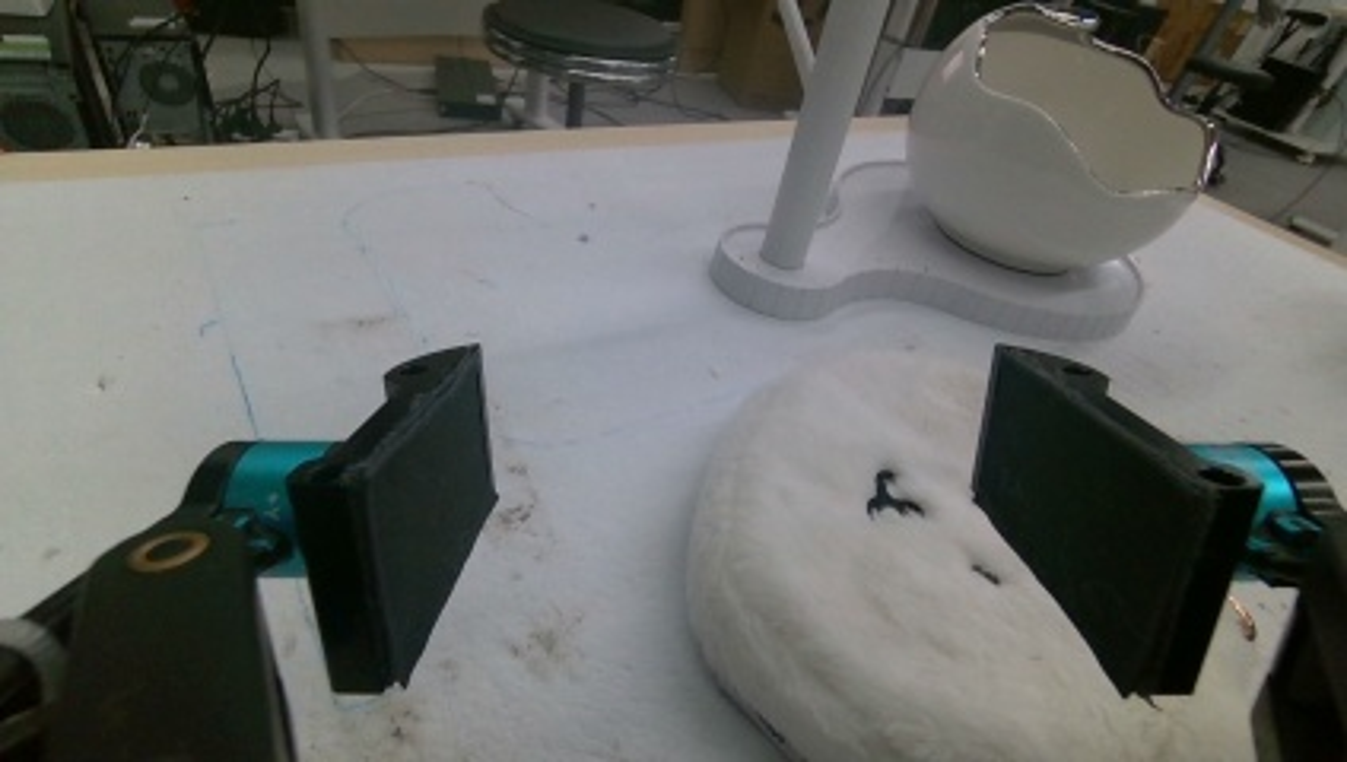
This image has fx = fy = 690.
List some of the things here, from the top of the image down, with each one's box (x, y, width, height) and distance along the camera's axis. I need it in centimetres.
- white stand: [712, 0, 432, 340], 34.1 cm
- computer tower: [83, 0, 130, 146], 124.6 cm
- white stand: [295, 0, 45, 140], 157.1 cm
- white ceramic bowl: [909, 6, 308, 267], 28.8 cm
- white plush cushion: [689, 352, 572, 410], 16.1 cm

